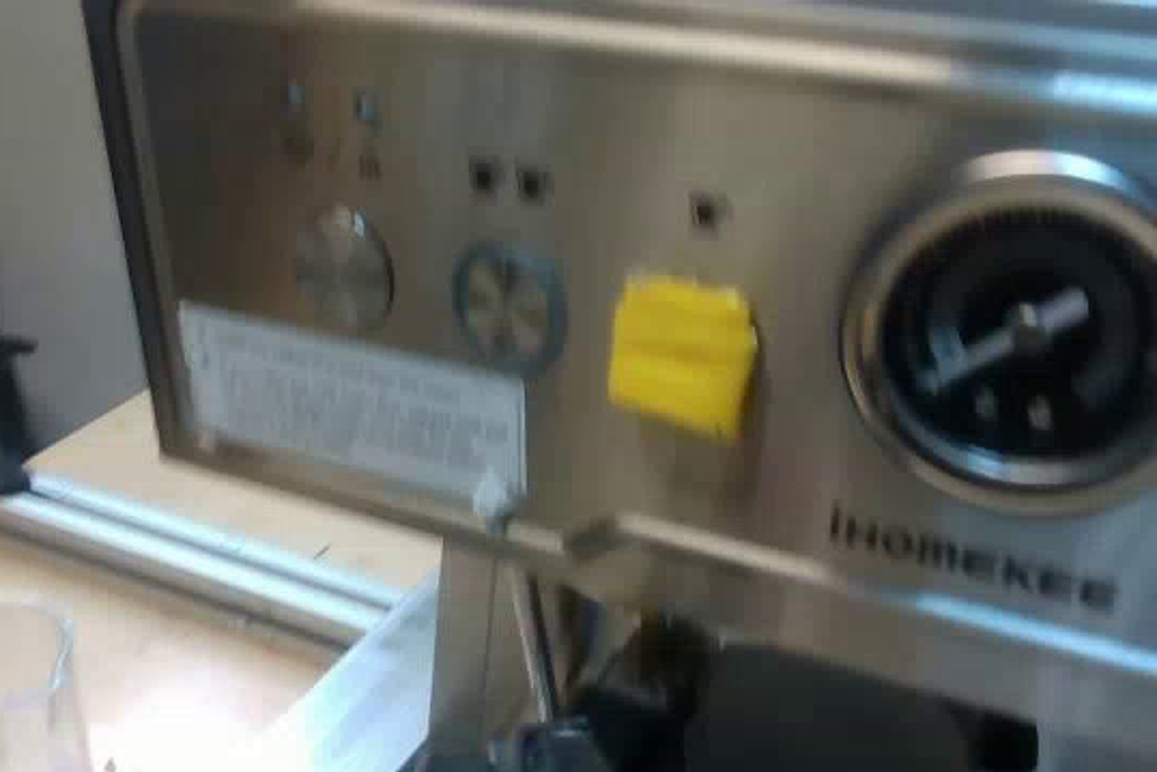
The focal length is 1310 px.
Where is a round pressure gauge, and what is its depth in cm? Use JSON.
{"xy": [1018, 342], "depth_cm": 17.5}
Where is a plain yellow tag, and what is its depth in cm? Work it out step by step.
Position in the image: (678, 351)
Edge pixels: (612, 340), (753, 370)
Size in the image = √((753 - 612)² + (370 - 340)²) = 144 px
Real size ≈ 2.1 cm
Distance = focal length × real size / size in the image = 1310 × 2.1 / 144 = 19.1 cm
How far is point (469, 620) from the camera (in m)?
0.40
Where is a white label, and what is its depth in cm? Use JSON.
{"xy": [351, 398], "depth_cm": 22.6}
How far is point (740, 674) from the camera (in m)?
0.32
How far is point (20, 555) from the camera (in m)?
0.64
